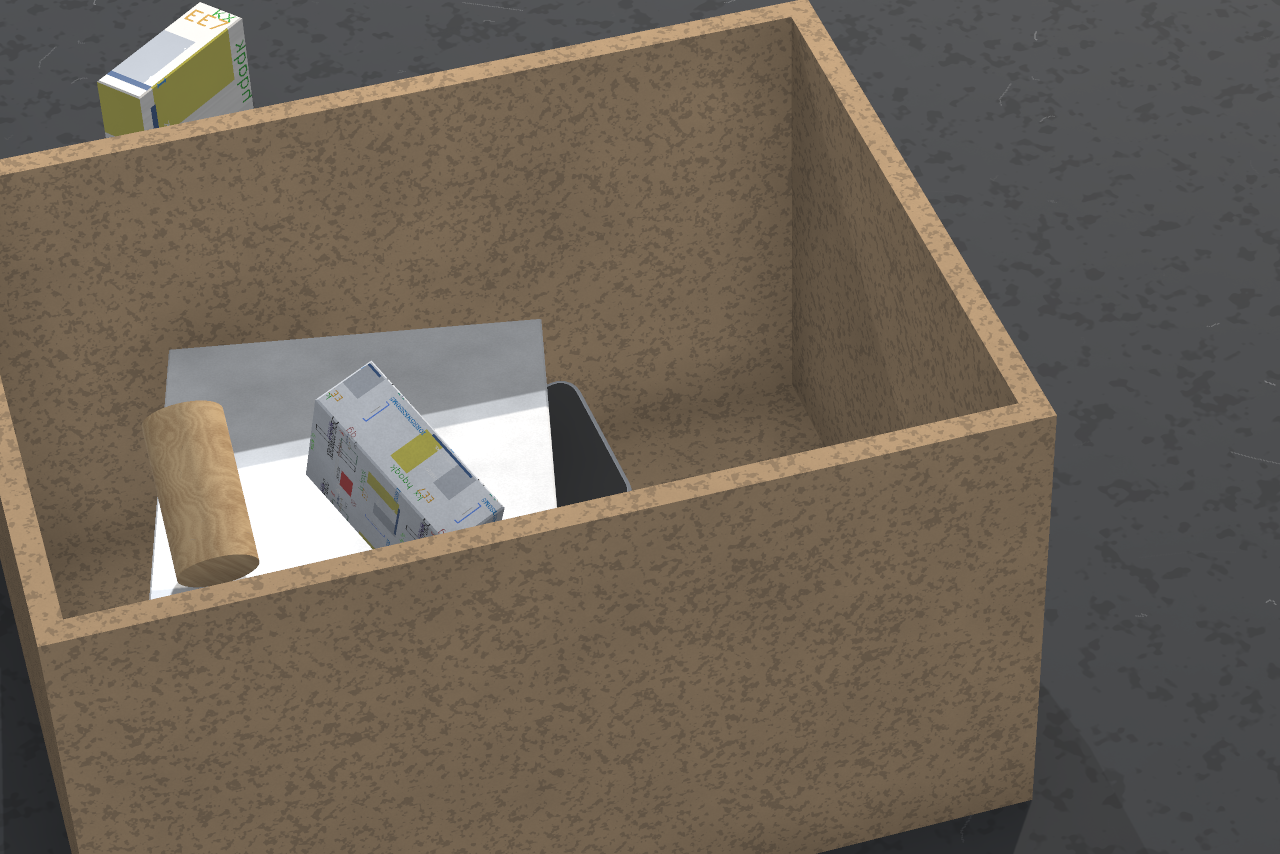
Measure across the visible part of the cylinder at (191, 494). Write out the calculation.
Real span ≈ 3.3 cm
Opposite edges: (159, 502), (240, 484)
Apparent span = √((240 - 159)² + (502 - 484)²) = 83 px
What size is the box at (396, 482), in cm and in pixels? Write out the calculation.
Real span ≈ 7.3 cm
Opposite edges: (320, 397), (442, 533)
Apparent span = √((442 - 320)² + (533 - 397)²) = 183 px
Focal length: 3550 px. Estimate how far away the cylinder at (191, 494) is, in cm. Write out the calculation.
Distance = focal length · real span / apparent span = 3550 · 3.3 / 83 = 141.1 cm
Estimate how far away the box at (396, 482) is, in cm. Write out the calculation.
Distance = focal length · real span / apparent span = 3550 · 7.3 / 183 = 141.6 cm
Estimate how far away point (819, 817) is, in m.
1.490
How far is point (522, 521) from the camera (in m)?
1.342
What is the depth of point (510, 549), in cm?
133.8
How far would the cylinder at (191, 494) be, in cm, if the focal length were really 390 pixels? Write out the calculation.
Distance = focal length · real span / apparent span = 390 · 3.3 / 83 = 15.5 cm
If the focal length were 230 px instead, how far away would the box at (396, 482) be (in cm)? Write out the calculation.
Distance = focal length · real span / apparent span = 230 · 7.3 / 183 = 9.2 cm
